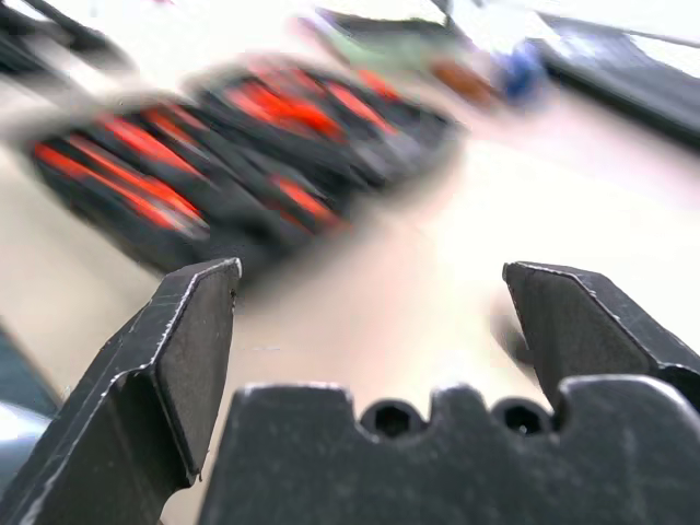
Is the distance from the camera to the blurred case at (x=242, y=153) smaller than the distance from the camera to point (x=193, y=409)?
nope

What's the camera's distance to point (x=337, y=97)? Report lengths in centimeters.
Roughly 42.3 centimeters from the viewpoint.

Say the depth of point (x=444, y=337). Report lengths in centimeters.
It's about 23.9 centimeters away.

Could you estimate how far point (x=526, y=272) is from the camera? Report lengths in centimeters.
Around 9.6 centimeters.

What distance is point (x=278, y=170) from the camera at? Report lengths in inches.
Maybe 12.9 inches.

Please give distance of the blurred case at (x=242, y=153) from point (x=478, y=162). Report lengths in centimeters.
Roughly 21.4 centimeters.

